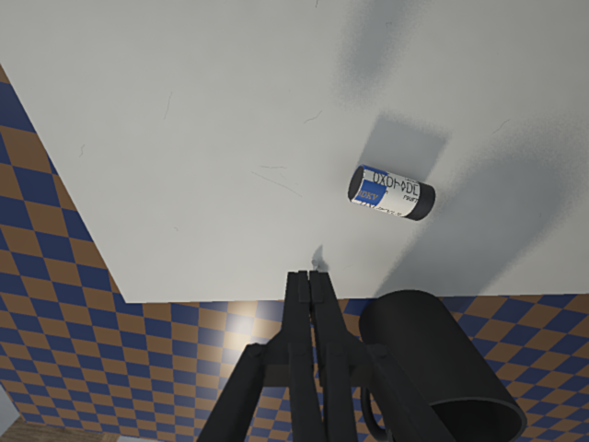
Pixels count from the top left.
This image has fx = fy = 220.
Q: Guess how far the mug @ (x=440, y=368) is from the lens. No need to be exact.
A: Around 14 centimetres.
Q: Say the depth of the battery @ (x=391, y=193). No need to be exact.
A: 14 centimetres from the camera.
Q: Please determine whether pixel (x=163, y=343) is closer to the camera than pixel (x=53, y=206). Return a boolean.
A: false
